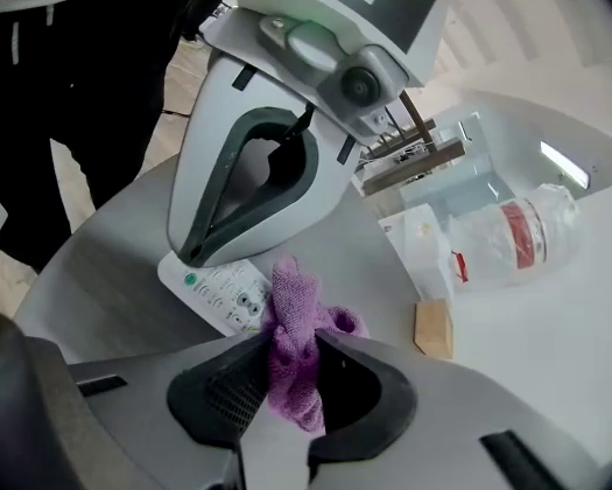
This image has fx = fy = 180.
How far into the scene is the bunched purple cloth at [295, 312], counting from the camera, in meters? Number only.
0.085

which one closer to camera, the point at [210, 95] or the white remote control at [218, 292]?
point at [210, 95]

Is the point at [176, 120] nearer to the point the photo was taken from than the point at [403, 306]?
No

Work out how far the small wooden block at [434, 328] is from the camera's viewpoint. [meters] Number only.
0.369

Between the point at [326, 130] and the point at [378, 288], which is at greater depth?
point at [378, 288]

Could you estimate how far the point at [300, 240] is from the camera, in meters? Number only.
0.192

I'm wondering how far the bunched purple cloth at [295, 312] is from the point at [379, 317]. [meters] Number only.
0.250

